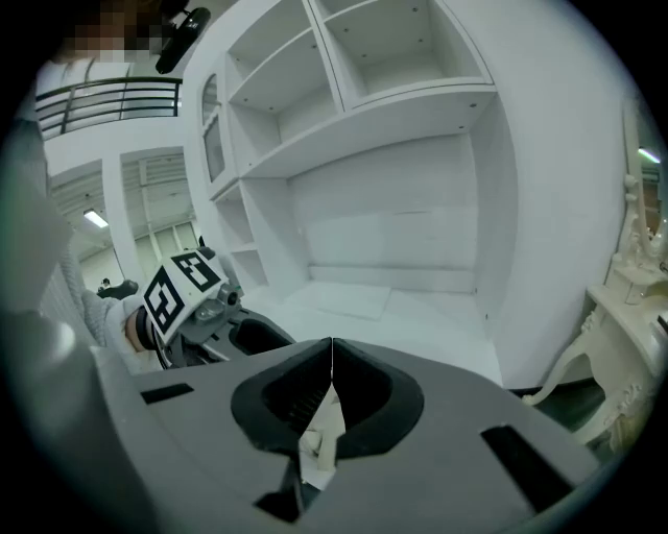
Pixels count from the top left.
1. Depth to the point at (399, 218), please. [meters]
0.504 m
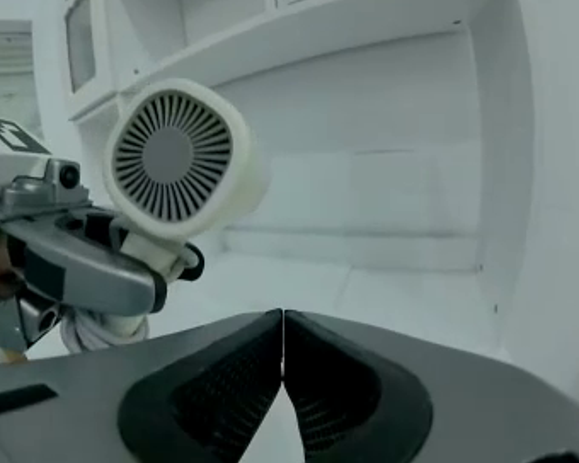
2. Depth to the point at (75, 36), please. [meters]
0.454 m
